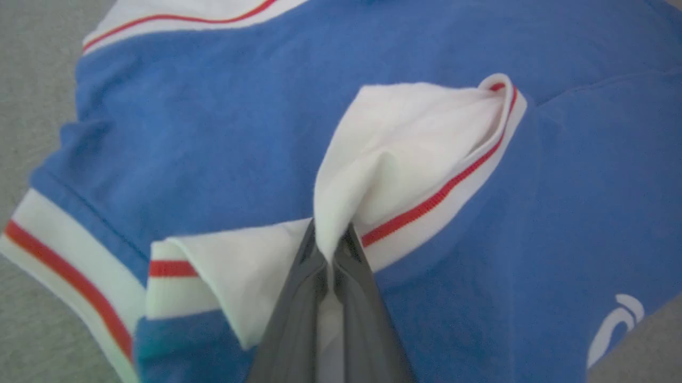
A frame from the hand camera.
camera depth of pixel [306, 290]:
0.07 meters
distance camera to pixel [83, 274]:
0.09 meters
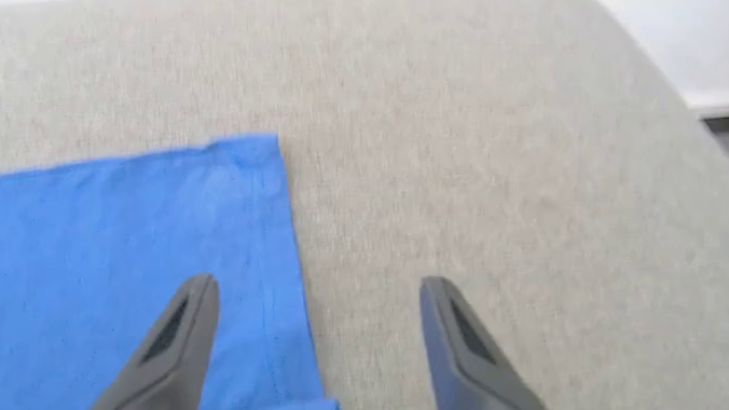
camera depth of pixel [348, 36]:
0.35 meters
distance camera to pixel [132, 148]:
0.27 meters
